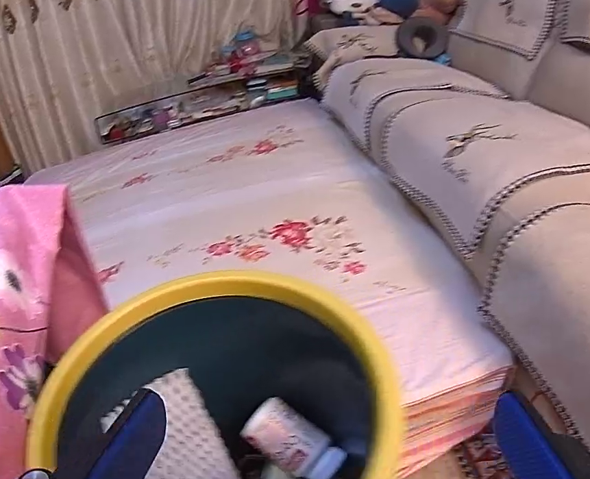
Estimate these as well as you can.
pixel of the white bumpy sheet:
(x=196, y=455)
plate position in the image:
Not visible
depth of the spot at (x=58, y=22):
2160 millimetres
